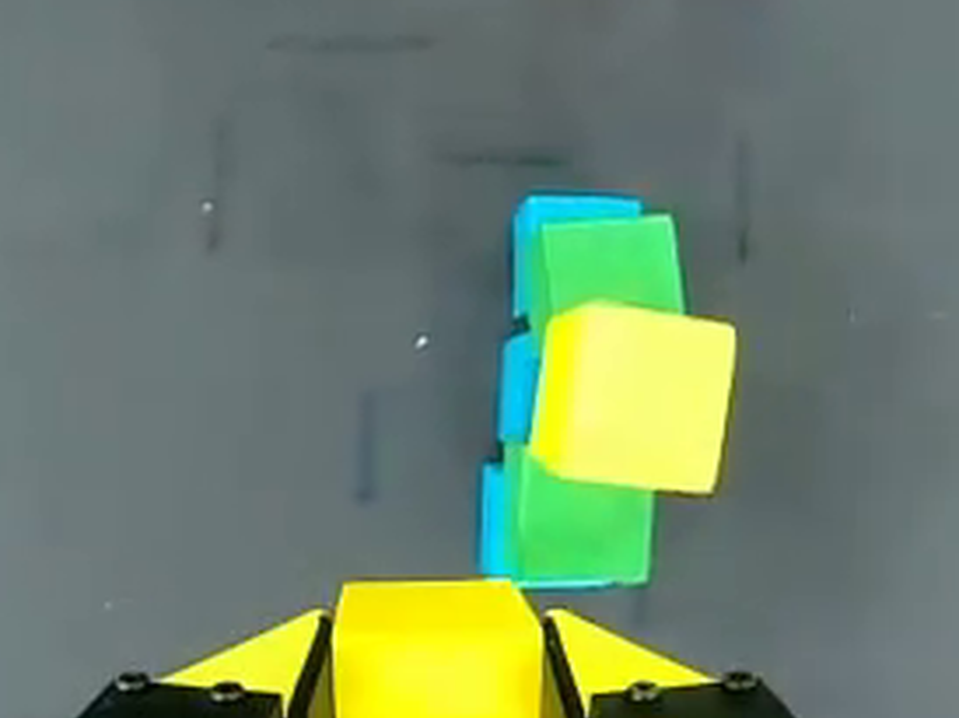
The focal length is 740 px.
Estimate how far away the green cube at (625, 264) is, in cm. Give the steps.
Real size ≈ 3.4 cm
Endpoints: (528, 275), (678, 259)
Apparent size = √((678 − 528)² + (275 − 259)²) = 151 px
Depth = focal length × real size / apparent size = 740 × 3.4 / 151 = 16.7 cm
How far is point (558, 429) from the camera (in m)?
0.129
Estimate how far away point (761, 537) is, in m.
0.217
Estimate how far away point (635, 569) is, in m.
0.154
